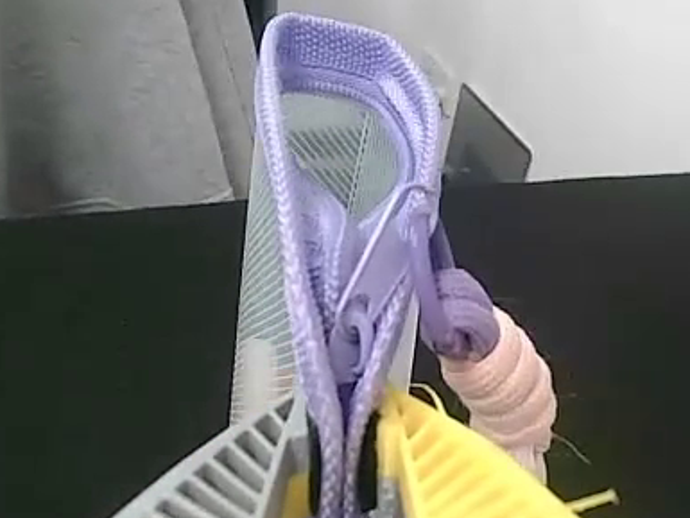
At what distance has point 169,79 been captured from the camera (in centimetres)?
54.6

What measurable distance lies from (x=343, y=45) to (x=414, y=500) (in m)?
0.096

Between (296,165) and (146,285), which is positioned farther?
(146,285)

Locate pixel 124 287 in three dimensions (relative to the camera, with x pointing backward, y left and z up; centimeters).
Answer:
(-43.9, 11.5, -1.5)

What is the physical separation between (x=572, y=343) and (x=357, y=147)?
0.994 feet

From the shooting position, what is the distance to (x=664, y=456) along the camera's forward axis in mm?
375

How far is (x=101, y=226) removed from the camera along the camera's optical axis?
0.481 meters

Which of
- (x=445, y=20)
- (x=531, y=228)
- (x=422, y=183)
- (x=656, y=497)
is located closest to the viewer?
(x=422, y=183)

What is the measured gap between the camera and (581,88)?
1.122 metres

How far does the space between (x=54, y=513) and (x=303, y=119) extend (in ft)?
0.754

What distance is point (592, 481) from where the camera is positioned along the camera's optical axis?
35.8 centimetres

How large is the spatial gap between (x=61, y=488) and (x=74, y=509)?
13 mm

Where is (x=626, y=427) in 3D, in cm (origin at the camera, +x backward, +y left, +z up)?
(-38.7, -13.7, -8.2)

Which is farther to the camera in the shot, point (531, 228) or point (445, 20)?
point (445, 20)

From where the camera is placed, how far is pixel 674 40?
94.3cm

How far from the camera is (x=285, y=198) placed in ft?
0.478

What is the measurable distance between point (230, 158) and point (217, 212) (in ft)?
0.384

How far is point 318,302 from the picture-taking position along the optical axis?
135 mm

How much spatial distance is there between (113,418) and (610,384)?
242 millimetres

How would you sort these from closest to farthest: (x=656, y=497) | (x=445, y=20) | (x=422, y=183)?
1. (x=422, y=183)
2. (x=656, y=497)
3. (x=445, y=20)

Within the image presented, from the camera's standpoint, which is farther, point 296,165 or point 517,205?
point 517,205

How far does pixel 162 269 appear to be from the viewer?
0.454m

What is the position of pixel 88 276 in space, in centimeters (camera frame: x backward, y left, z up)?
(-44.4, 13.4, -1.0)
